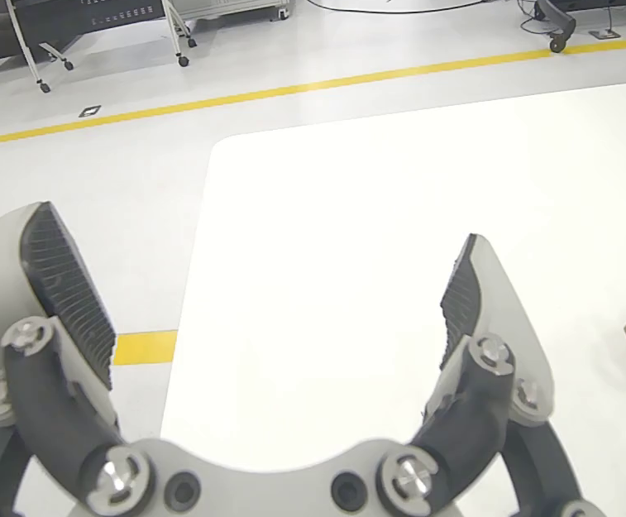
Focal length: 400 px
<question>quick q: the spot at (373, 7) under 20 ft from the cam? (Y/N)</question>
<answer>Y.</answer>
<question>quick q: the spot at (499, 149) under 3 ft from the cam? (Y/N)</question>
<answer>Y.</answer>
<question>quick q: the spot at (83, 15) under 18 ft from the cam? (Y/N)</question>
<answer>Y.</answer>
<question>quick q: the spot at (284, 108) under 9 ft from the cam? (Y/N)</question>
<answer>Y.</answer>
<question>quick q: the spot at (112, 121) under 10 ft from the cam? (Y/N)</question>
<answer>Y.</answer>
<question>quick q: the spot at (170, 152) under 8.2 ft from the cam? (Y/N)</question>
<answer>Y.</answer>
